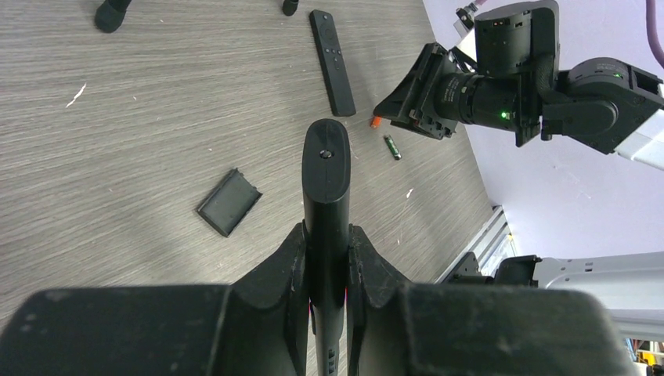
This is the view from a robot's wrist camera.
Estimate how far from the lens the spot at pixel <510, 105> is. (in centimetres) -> The spot at pixel <510, 105> sits about 33.6 centimetres away.
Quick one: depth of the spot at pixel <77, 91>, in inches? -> Roughly 10.6 inches.
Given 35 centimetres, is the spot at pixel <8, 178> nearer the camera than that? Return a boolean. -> true
